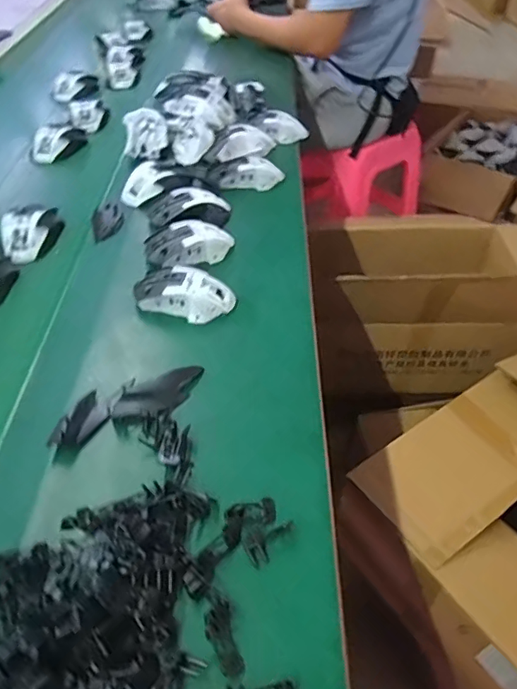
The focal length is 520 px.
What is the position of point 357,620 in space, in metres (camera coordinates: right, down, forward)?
(0.192, 0.538, 1.018)

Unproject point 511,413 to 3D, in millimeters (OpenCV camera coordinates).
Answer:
(419, 114, 865)

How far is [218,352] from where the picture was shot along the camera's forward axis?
56.2cm

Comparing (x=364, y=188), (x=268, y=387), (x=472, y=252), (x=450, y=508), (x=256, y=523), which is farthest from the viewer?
(x=364, y=188)

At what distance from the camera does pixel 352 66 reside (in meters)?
1.29

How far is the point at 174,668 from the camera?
35.1 centimetres

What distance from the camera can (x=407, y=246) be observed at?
51.08 inches

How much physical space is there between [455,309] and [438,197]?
3.710 ft

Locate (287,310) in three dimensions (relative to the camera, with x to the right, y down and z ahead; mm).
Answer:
(34, -40, 621)

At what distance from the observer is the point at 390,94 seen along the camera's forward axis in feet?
4.37

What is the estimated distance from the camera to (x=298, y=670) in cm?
36.2

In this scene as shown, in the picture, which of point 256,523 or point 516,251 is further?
point 516,251

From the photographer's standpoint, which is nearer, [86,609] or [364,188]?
[86,609]

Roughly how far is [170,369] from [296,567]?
22.9cm

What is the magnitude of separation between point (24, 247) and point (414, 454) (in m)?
0.64

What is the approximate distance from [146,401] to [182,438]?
0.06 meters

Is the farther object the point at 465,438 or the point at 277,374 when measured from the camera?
the point at 465,438

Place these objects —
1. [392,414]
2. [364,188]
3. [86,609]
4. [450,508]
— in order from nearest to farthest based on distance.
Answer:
[86,609] < [450,508] < [392,414] < [364,188]

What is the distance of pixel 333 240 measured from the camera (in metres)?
1.25

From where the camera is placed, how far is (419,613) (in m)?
0.80

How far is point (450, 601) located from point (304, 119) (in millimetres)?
1161

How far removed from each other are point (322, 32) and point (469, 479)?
39.58 inches

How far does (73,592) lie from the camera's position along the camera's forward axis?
1.194ft
